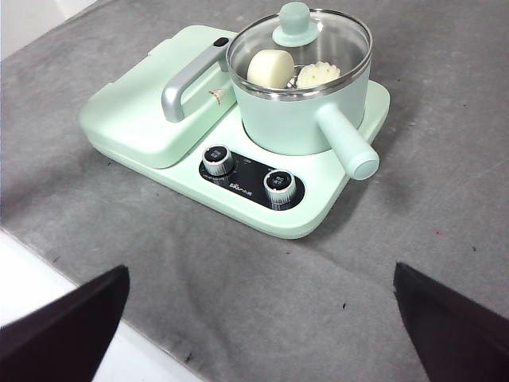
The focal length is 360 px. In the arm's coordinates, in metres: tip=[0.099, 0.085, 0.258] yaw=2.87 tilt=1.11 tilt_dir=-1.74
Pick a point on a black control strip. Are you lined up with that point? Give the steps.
Black control strip: at (246, 188)
Where the gripper would land, going straight down: below the picture
Error right in the picture ≈ -0.053 m
Error up in the picture ≈ 0.204 m
Picture right, in the arm's axes = (cos(yaw), sin(yaw)) = (cos(2.87), sin(2.87)) = (-0.963, 0.268)
Picture up, in the arm's axes = (-sin(yaw), cos(yaw)) = (-0.268, -0.963)
Move = error right * picture right + error up * picture up = -0.053 * (-0.963, 0.268) + 0.204 * (-0.268, -0.963) = (-0.004, -0.211) m
Goal = tip + move = (0.099, 0.085) + (-0.004, -0.211) = (0.095, -0.126) m
Length of the move = sqrt((-0.004)^2 + (-0.211)^2) = 0.211 m
Lined up (within 0.02 m)? 0.211 >= 0.02, so no
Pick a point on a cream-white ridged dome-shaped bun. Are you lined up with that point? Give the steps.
Cream-white ridged dome-shaped bun: at (319, 75)
Where the gripper would land, going straight down: below the picture
Error right in the picture ≈ 0.041 m
Error up in the picture ≈ 0.299 m
Picture right, in the arm's axes = (cos(yaw), sin(yaw)) = (cos(2.87), sin(2.87)) = (-0.963, 0.268)
Picture up, in the arm's axes = (-sin(yaw), cos(yaw)) = (-0.268, -0.963)
Move = error right * picture right + error up * picture up = 0.041 * (-0.963, 0.268) + 0.299 * (-0.268, -0.963) = (-0.120, -0.277) m
Goal = tip + move = (0.099, 0.085) + (-0.120, -0.277) = (-0.021, -0.192) m
Length of the move = sqrt((-0.120)^2 + (-0.277)^2) = 0.302 m
Lined up (within 0.02 m)? 0.302 >= 0.02, so no
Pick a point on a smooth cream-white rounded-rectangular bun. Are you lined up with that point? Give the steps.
Smooth cream-white rounded-rectangular bun: at (270, 68)
Where the gripper would land, going straight down: below the picture
Error right in the picture ≈ -0.011 m
Error up in the picture ≈ 0.317 m
Picture right, in the arm's axes = (cos(yaw), sin(yaw)) = (cos(2.87), sin(2.87)) = (-0.963, 0.268)
Picture up, in the arm's axes = (-sin(yaw), cos(yaw)) = (-0.268, -0.963)
Move = error right * picture right + error up * picture up = -0.011 * (-0.963, 0.268) + 0.317 * (-0.268, -0.963) = (-0.074, -0.308) m
Goal = tip + move = (0.099, 0.085) + (-0.074, -0.308) = (0.025, -0.223) m
Length of the move = sqrt((-0.074)^2 + (-0.308)^2) = 0.317 m
Lined up (within 0.02 m)? 0.317 >= 0.02, so no
